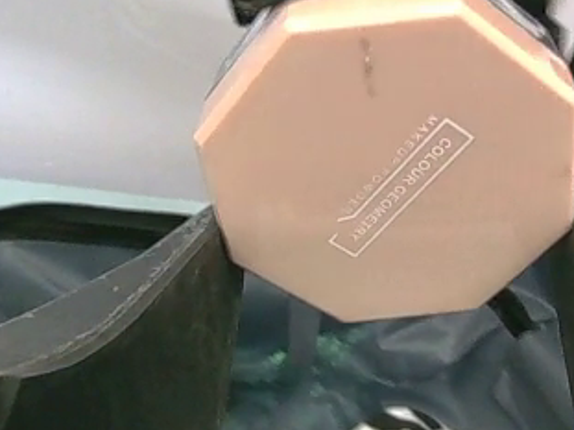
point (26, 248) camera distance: 46.3 cm
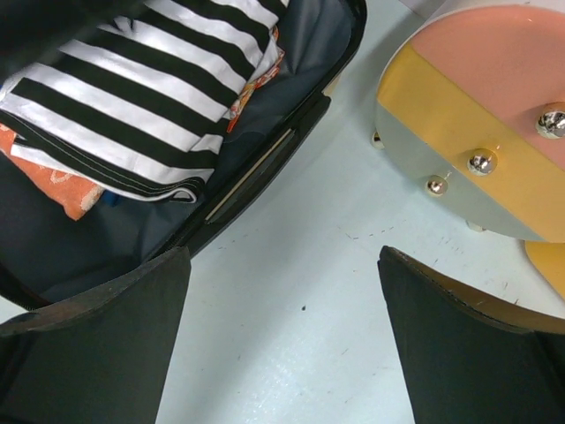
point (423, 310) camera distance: 10.3 cm
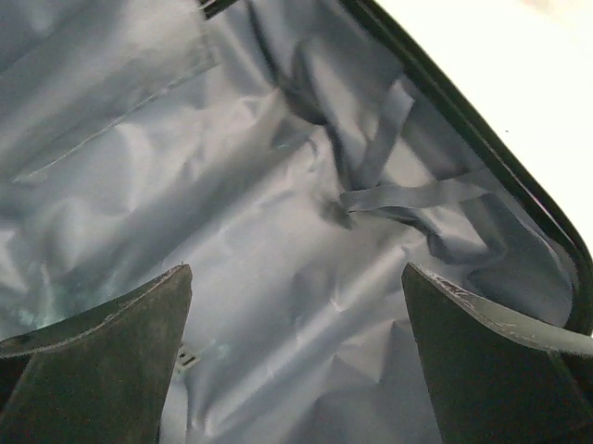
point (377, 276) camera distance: 36.1 cm
